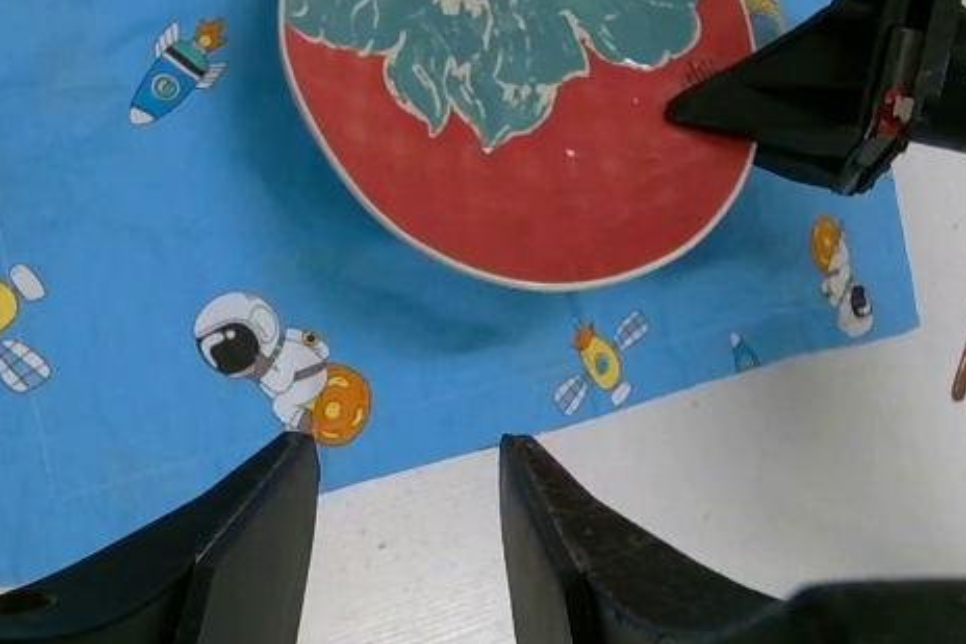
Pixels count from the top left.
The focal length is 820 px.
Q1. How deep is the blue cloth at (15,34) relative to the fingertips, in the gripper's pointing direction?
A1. around 8.3 in

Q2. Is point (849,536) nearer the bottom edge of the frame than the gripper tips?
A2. yes

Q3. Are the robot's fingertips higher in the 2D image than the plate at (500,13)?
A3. no

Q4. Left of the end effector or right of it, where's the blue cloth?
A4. left

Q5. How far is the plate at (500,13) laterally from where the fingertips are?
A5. right: 1.4 in

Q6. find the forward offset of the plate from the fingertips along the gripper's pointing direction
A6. around 10.4 in

